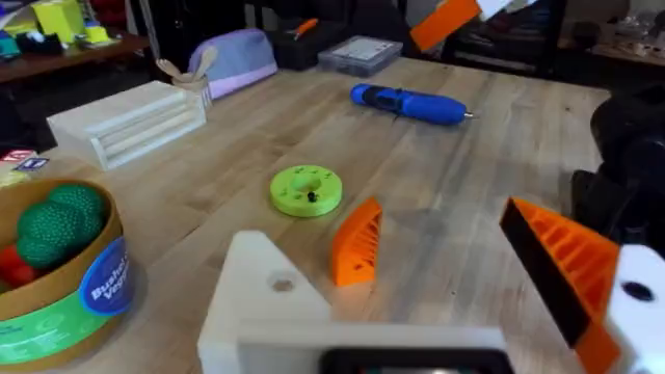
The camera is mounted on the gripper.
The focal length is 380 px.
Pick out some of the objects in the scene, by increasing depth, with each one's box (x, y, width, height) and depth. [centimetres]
- wooden vegetable basket: [0, 180, 123, 192]; 25.3 cm
- green toy vegetable: [17, 184, 87, 85]; 28.1 cm
- green round disc: [270, 165, 73, 52]; 48.2 cm
- white wooden box: [48, 81, 158, 89]; 52.0 cm
- blue electric screwdriver: [350, 84, 124, 41]; 62.9 cm
- wooden spoon: [192, 46, 26, 35]; 64.6 cm
- purple pouch: [188, 29, 89, 70]; 75.1 cm
- clear plastic case: [318, 36, 85, 41]; 83.8 cm
- yellow box: [85, 26, 24, 18]; 136.5 cm

